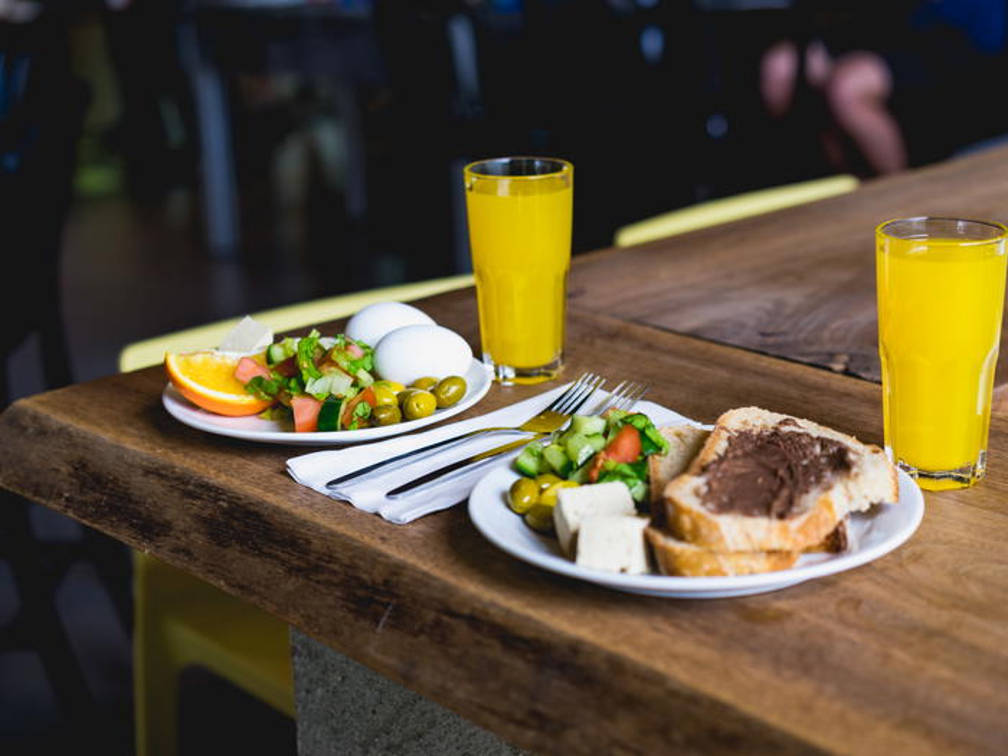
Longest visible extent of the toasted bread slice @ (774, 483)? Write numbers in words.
twelve centimetres
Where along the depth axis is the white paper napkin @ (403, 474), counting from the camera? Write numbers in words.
one hundred eight centimetres
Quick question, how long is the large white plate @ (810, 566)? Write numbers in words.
twenty-two centimetres
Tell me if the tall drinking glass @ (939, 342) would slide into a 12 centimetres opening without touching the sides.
yes
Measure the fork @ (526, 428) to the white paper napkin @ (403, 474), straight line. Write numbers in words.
ten centimetres
